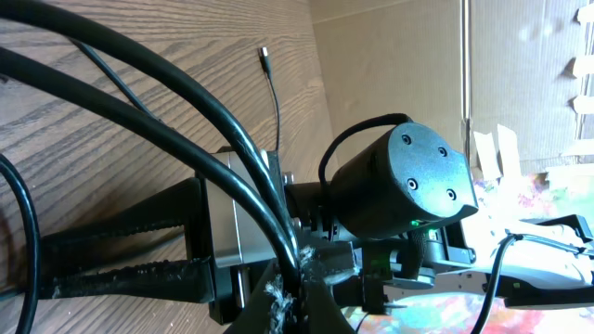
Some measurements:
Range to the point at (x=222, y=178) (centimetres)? around 7.4 cm
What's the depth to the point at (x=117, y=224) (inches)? around 5.9 in
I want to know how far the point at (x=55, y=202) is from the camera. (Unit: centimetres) around 16.1 cm
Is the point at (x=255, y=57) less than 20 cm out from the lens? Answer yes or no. no
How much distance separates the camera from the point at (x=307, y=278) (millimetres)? around 78 mm
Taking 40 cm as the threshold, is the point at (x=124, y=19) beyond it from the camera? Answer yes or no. no
